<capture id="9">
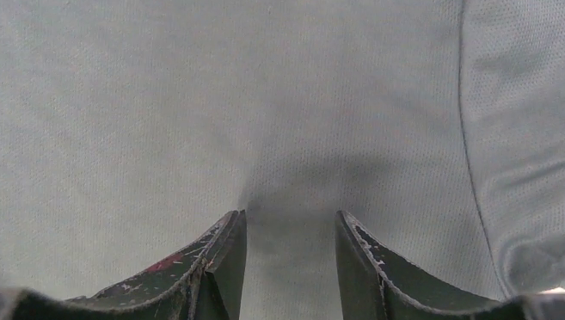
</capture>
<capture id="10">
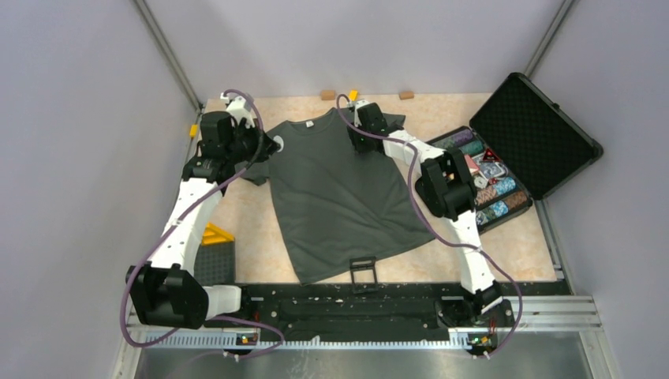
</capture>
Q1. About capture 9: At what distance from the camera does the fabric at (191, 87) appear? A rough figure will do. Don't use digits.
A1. six inches

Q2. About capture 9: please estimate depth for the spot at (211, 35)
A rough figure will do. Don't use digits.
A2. six inches

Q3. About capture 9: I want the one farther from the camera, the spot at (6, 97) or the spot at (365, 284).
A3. the spot at (6, 97)

